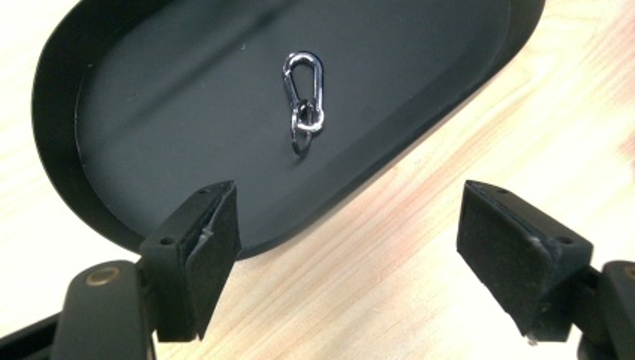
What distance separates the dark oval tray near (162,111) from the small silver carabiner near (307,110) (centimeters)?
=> 8.2
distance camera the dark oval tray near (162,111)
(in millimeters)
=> 182
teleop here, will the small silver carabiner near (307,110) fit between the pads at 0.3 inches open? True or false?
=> false
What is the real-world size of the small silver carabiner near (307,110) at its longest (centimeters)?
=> 5.8
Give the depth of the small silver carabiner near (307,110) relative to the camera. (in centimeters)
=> 19.2
